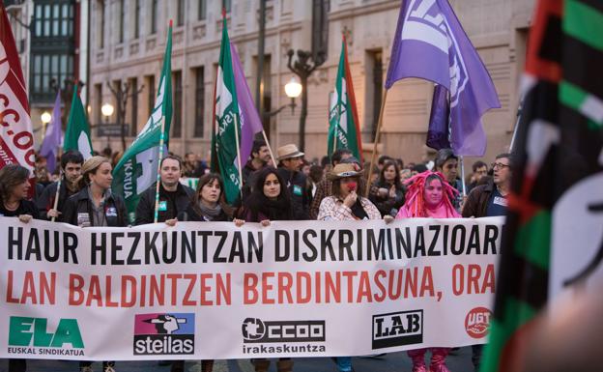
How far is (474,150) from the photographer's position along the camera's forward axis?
8.53m

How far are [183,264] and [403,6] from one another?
3.19 meters

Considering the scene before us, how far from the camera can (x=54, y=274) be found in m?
6.45

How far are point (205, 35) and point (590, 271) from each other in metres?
36.1

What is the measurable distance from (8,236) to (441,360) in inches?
126

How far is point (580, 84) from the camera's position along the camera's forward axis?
2443 millimetres

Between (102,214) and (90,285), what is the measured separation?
0.74m

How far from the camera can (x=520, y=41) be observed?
19.7 metres

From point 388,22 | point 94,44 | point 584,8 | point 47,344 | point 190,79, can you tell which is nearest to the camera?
point 584,8

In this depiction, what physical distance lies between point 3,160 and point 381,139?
675 inches

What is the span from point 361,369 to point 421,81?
15.8 meters

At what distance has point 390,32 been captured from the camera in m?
24.0

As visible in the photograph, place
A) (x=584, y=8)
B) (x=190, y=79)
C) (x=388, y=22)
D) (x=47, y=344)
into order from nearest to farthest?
(x=584, y=8) < (x=47, y=344) < (x=388, y=22) < (x=190, y=79)

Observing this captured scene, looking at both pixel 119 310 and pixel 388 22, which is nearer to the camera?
pixel 119 310

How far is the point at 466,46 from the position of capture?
8.29 meters

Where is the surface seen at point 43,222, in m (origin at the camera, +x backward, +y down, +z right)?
(-6.48, 0.25, -1.79)

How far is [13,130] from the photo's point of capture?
27.7 ft

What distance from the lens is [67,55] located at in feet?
232

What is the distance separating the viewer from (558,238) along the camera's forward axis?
2.43 m

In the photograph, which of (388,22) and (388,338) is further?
(388,22)

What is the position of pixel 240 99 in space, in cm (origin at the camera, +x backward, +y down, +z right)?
(-1023, -95, -67)

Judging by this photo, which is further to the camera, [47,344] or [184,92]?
[184,92]

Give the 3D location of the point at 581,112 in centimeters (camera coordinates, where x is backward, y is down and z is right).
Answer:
(-244, -19, 73)
